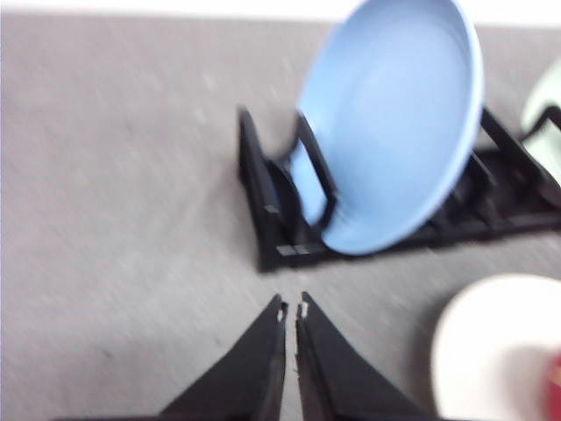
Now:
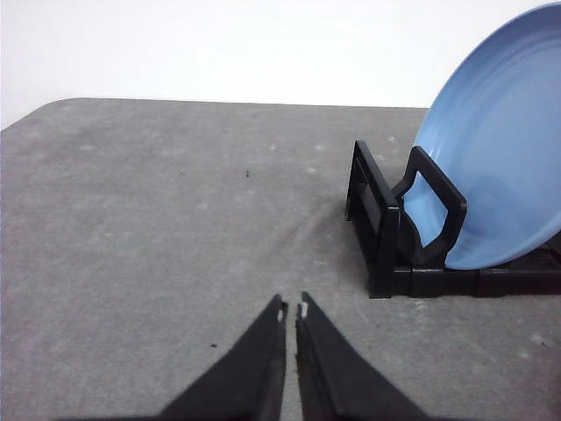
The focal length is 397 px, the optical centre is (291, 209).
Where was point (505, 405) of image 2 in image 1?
hidden
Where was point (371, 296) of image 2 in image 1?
[259, 276]
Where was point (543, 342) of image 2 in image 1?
[400, 304]
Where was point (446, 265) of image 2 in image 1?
[323, 241]
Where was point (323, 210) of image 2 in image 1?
[215, 173]
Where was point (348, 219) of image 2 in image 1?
[239, 184]
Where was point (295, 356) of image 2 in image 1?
on the gripper
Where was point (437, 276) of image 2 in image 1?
[318, 254]
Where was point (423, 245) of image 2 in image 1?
[305, 217]
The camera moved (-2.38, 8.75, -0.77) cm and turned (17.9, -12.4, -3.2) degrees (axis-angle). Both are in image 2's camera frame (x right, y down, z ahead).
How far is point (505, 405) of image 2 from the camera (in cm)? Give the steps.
In image 1: hidden, so can't triangulate
Estimated depth ≈ 22.8 cm
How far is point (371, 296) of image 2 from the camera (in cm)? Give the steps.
In image 1: (259, 276)
Lens distortion: small
With the camera's turn undone = (259, 276) rotated by (-17.9, 12.4, 3.2) degrees = (339, 417)
Disparity in y = 417 − 296 = 121 px
Pixels from centre = 417 − 209 = 208 px
Depth = (focal length × move down − pixels from centre × move ahead) ÷ disparity = (397 × 8.75 − 208 × (-0.77)) ÷ 121 = (3473.75 − (-160.16)) ÷ 121 = 3633.91 ÷ 121 = 30.0 cm
